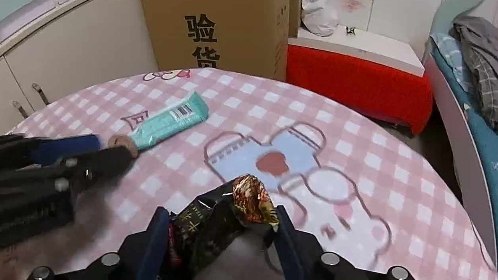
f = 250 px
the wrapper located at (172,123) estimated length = 2.6 inches
